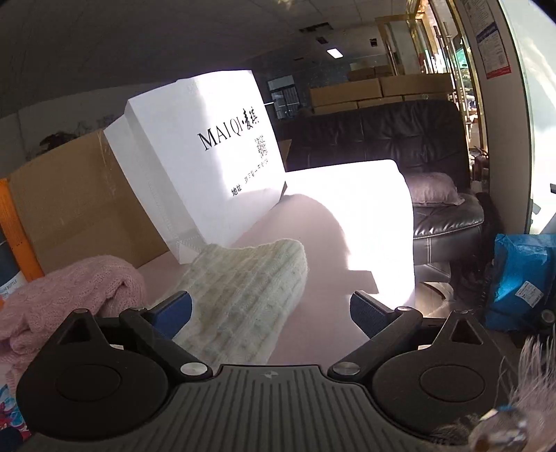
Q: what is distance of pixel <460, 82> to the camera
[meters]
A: 2.008 m.
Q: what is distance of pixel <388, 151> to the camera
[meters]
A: 1.369 m.
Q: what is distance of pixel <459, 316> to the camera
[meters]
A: 0.072 m.
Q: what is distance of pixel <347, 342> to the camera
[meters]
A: 0.193 m.
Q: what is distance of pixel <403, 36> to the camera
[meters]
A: 2.729 m.
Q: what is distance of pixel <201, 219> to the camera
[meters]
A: 0.369 m.
